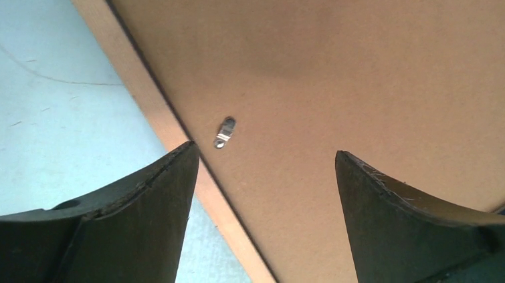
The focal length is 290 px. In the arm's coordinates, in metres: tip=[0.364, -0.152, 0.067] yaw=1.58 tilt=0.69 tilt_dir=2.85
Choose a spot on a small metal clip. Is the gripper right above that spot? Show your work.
Small metal clip: at (228, 125)
Going straight down, the gripper lands at: (246, 131)
Error right in the picture ~ -0.013 m
Error up in the picture ~ 0.004 m
Picture right, in the arm's axes = (cos(yaw), sin(yaw)) = (cos(1.58), sin(1.58)) = (-0.009, 1.000)
Picture up, in the arm's axes = (-sin(yaw), cos(yaw)) = (-1.000, -0.009)
Move = error right * picture right + error up * picture up = -0.013 * (-0.009, 1.000) + 0.004 * (-1.000, -0.009) = (-0.004, -0.013) m
New position = tip + move = (0.364, -0.152) + (-0.004, -0.013) = (0.360, -0.165) m
Distance to move = sqrt((-0.004)**2 + (-0.013)**2) = 0.014 m
Lined up (within 0.02 m)? 0.014 < 0.02, so yes
